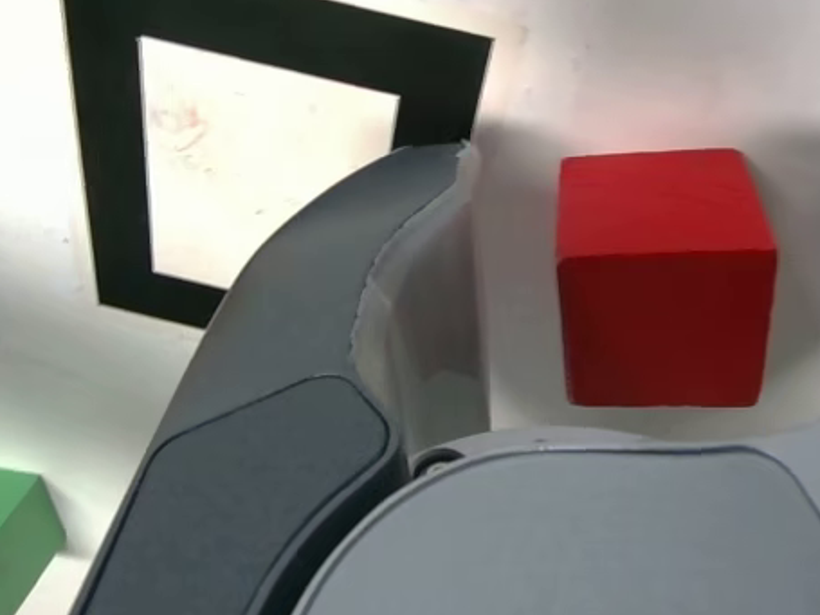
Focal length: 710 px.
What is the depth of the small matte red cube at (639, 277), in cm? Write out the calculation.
Physical size ≈ 3.6 cm
Edges: (557, 277), (774, 277)
Size in the image = 774 - 557 = 217 px
Distance = focal length * physical size / size in the image = 710 * 3.6 / 217 = 11.8 cm
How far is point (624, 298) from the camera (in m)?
0.124
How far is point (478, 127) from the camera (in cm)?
16.1
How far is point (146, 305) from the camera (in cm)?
20.5
